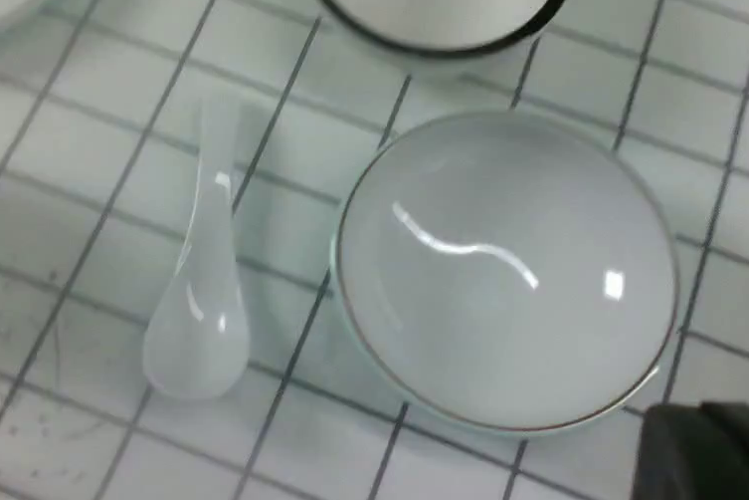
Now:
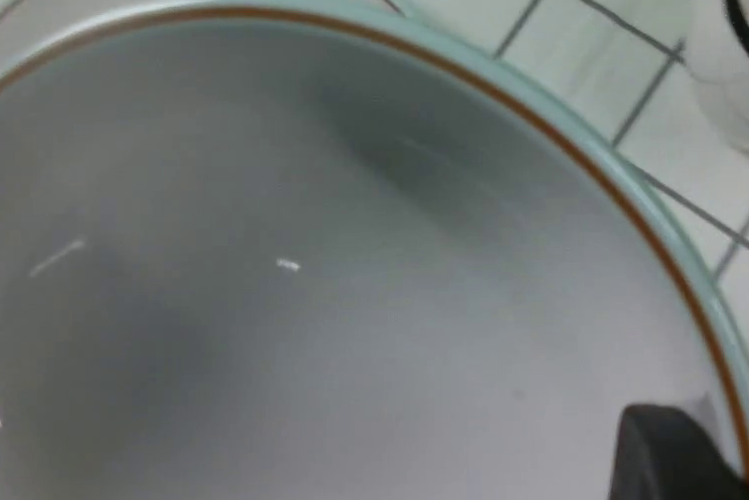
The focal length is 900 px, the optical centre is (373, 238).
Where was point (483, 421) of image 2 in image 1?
out of view
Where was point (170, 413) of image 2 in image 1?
out of view
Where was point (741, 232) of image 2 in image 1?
out of view
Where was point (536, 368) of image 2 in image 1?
out of view
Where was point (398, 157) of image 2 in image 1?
out of view
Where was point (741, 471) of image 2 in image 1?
on the gripper
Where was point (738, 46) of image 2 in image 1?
out of view
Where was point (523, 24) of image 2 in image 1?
out of view
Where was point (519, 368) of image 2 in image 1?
out of view
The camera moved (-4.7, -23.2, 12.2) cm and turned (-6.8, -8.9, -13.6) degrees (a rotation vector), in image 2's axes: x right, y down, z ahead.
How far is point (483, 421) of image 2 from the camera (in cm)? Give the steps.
Same point in image 1: out of view, so can't triangulate
Depth by eye ~ 13.4 cm
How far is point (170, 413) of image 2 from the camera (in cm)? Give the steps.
Same point in image 1: out of view, so can't triangulate
Depth by eye ~ 14.8 cm
